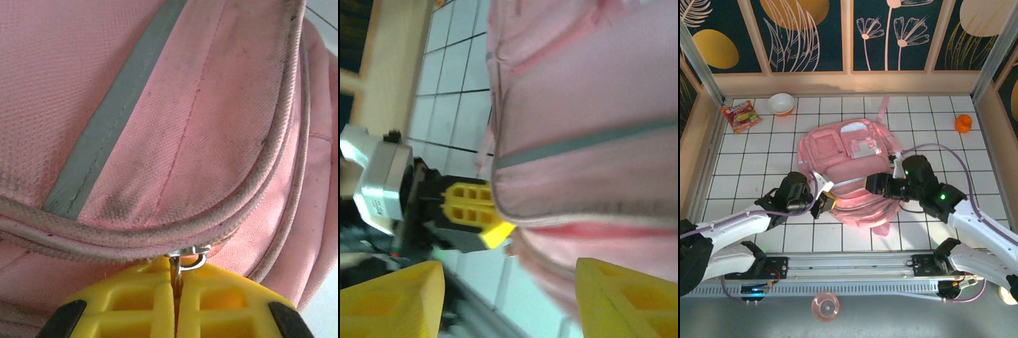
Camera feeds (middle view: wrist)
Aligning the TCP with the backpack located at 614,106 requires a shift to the right.
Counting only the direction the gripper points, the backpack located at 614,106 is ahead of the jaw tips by 0.109 m.
